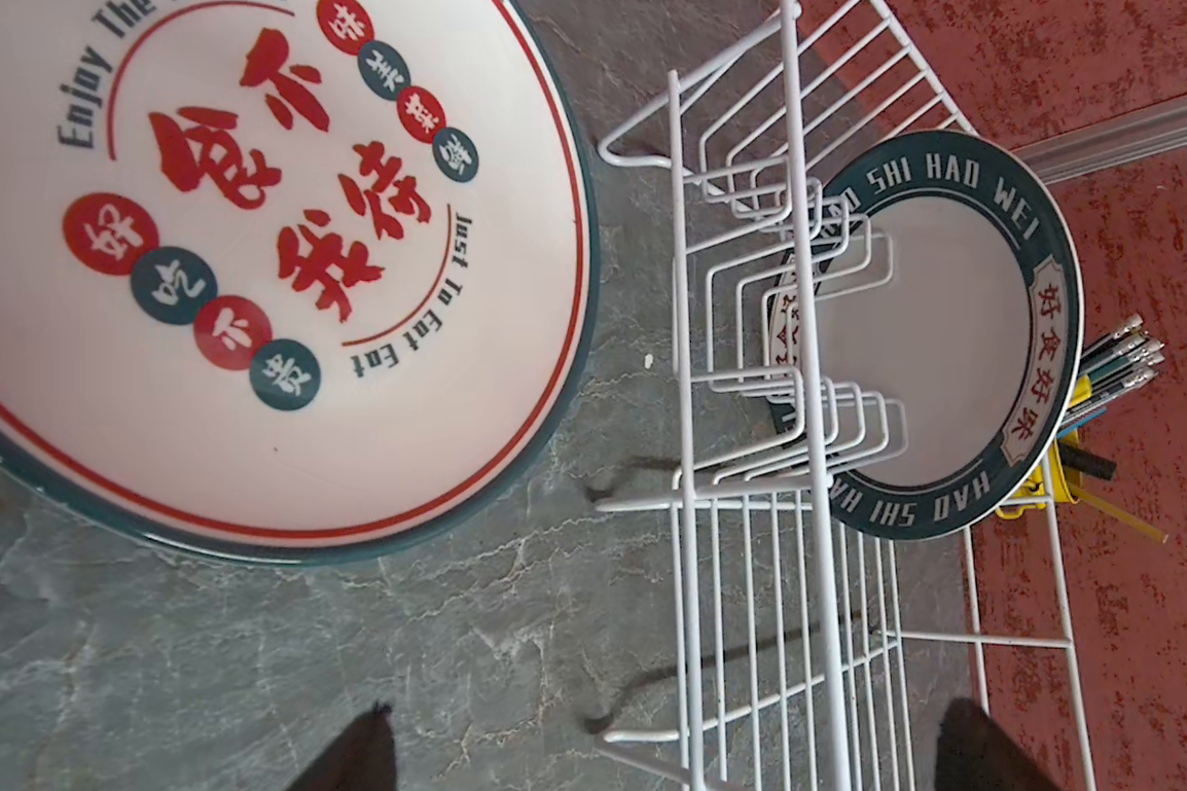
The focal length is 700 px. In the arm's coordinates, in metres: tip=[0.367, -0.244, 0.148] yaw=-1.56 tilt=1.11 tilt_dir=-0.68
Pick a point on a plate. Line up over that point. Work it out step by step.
Plate: pixel (184, 152)
Where the gripper would land: (227, 672)
Gap right in the image ≈ -0.034 m
Gap up in the image ≈ 0.118 m
Image right, in the arm's axes = (cos(yaw), sin(yaw)) = (cos(-1.56), sin(-1.56)) = (0.011, -1.000)
Image up, in the arm's axes = (-sin(yaw), cos(yaw)) = (1.000, 0.011)
Move = gap right × image right + gap up × image up = -0.034 × (0.011, -1.000) + 0.118 × (1.000, 0.011) = (0.118, 0.035) m
Goal = tip + move = (0.367, -0.244) + (0.118, 0.035) = (0.485, -0.209) m
Length of the move = √(0.118² + 0.035²) = 0.123 m
Already lined up (within 0.02 m)? 0.123 ≥ 0.02, so no
